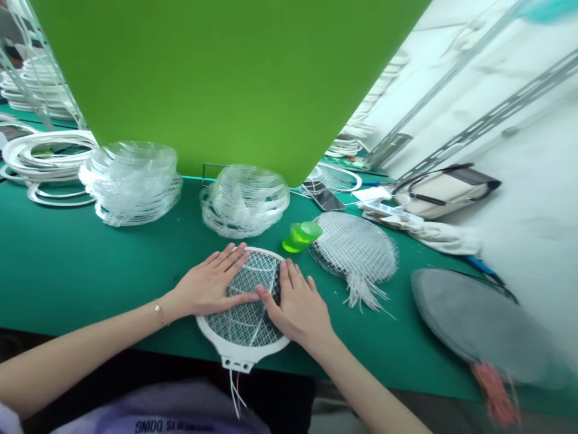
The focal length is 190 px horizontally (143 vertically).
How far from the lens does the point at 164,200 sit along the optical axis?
14.98 inches

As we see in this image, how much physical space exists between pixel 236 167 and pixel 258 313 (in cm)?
42.2

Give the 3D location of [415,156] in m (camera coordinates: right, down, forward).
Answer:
(0.464, -0.315, 0.937)

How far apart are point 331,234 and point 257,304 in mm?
276

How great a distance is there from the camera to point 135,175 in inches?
11.98

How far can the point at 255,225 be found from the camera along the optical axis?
0.412 metres

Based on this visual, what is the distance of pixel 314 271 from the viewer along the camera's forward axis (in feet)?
1.467

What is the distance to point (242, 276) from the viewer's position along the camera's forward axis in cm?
35.1

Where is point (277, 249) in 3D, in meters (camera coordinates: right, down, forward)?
(-0.028, 0.098, 0.452)

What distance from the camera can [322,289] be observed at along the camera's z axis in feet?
1.396

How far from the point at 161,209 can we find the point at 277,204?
27.3cm

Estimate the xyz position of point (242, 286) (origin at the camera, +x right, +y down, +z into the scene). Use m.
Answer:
(-0.084, 0.169, 0.339)

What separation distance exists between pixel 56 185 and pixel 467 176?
1.099 meters

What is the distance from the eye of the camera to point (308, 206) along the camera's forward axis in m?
0.619

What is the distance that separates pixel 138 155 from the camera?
14.44 inches

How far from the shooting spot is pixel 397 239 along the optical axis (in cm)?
63.5
